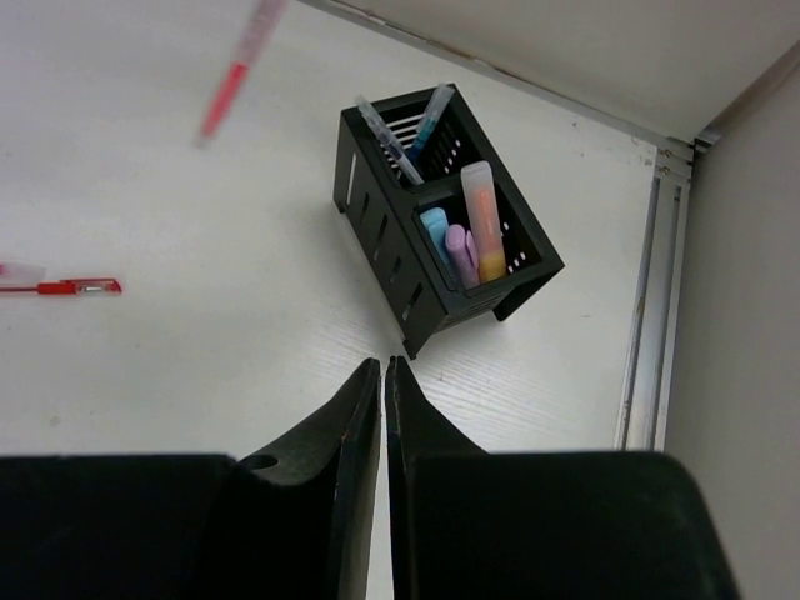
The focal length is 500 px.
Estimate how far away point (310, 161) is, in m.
0.52
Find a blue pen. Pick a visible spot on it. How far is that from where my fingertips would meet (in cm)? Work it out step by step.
Where the fingertips would meet: pixel (385, 367), depth ≈ 14.9 cm
Blue pen: pixel (443, 93), depth ≈ 40.8 cm
Forward = object depth − fingertip depth = 40.8 − 14.9 = 25.9 cm
Right of the fingertips ≈ 3.9 cm
Down from the fingertips ≈ -19.3 cm
Straight-line distance = √(forward² + right² + down²) = √(25.9² + 3.9² + (-19.3)²) = 32.5 cm
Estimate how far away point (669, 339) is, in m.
0.54
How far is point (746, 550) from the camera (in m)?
0.38
